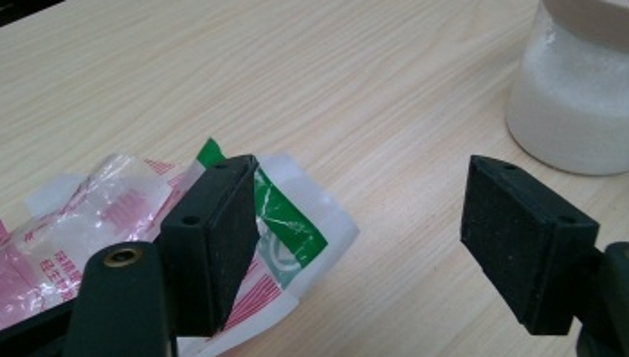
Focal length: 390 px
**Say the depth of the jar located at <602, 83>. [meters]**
0.160 meters

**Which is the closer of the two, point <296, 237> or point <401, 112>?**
point <296, 237>

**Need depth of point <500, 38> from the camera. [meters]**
0.282 meters

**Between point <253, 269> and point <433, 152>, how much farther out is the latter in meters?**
0.093 meters

